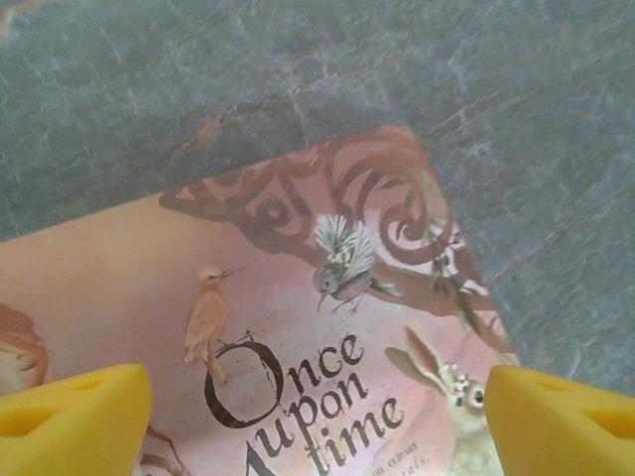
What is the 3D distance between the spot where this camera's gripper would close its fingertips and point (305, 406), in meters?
0.047

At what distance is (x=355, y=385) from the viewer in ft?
0.465

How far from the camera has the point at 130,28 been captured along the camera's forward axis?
0.738 feet

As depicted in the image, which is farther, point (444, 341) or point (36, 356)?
point (444, 341)

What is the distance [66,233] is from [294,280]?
7.4 cm

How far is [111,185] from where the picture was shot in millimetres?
205

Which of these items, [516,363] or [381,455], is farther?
[516,363]

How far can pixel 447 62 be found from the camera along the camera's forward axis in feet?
1.018

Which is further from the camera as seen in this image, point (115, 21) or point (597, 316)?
point (597, 316)

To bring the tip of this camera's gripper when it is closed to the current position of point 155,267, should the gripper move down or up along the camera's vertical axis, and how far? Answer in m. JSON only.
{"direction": "up", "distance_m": 0.026}

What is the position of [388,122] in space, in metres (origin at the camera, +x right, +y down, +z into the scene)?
(0.054, -0.083, 0.277)

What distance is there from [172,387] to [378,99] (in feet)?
0.764

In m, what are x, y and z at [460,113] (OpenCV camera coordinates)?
(0.116, -0.098, 0.304)

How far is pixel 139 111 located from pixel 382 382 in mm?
190

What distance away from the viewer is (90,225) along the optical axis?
12.1 centimetres

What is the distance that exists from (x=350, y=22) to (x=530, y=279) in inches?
9.23

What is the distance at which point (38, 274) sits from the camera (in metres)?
0.114

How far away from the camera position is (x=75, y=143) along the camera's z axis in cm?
20.3

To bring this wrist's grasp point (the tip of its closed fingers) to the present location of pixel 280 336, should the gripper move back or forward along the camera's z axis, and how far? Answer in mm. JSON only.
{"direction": "forward", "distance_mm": 42}

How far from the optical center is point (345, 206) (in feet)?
0.505

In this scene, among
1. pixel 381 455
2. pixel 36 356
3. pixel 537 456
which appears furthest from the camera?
pixel 381 455

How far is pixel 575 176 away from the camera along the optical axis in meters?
0.338

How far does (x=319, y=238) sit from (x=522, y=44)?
325 millimetres

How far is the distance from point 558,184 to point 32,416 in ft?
1.224

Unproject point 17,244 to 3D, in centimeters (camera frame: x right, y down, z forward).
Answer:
(-8.7, 0.2, 11.3)

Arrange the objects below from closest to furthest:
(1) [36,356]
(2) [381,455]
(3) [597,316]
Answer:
(1) [36,356], (2) [381,455], (3) [597,316]

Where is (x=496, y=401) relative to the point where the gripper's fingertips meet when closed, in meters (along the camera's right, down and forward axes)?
(0.041, 0.003, -0.004)
